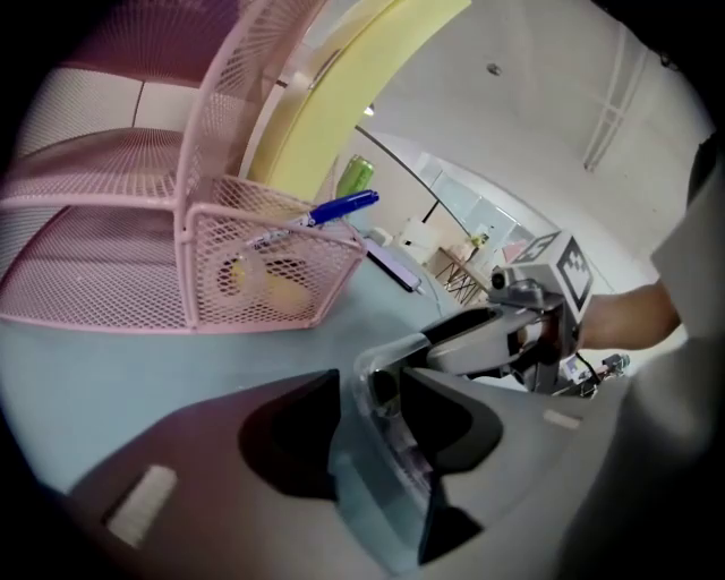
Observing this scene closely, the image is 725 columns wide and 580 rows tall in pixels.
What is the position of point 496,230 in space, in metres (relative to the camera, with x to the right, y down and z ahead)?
(3.656, -1.552, 3.895)

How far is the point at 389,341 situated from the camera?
0.174m

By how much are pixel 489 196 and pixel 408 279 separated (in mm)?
5443

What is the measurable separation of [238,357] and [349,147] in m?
0.617

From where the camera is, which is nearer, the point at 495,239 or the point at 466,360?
the point at 466,360

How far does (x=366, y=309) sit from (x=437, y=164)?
5844 millimetres

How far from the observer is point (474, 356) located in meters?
0.109

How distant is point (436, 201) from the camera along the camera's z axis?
0.939 metres

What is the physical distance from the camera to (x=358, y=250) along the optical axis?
0.333 ft

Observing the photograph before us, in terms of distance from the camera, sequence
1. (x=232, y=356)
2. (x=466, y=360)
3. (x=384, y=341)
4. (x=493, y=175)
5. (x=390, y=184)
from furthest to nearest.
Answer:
(x=493, y=175)
(x=390, y=184)
(x=384, y=341)
(x=466, y=360)
(x=232, y=356)

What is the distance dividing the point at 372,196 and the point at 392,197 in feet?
2.352

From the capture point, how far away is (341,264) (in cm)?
10.5

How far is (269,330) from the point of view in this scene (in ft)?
0.360

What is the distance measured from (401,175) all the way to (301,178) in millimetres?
714

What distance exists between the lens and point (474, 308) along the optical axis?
176 millimetres

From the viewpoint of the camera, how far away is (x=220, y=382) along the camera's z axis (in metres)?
0.073

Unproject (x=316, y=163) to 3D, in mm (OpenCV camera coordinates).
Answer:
(-35, -90, 106)

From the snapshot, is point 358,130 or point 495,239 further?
point 495,239

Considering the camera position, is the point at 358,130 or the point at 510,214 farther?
the point at 510,214

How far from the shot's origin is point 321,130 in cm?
9.0

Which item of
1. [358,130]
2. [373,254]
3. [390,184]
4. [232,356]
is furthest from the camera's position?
[390,184]

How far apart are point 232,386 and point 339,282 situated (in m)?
0.093

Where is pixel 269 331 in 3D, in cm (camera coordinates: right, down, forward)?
(-6.8, 3.2, 11.0)
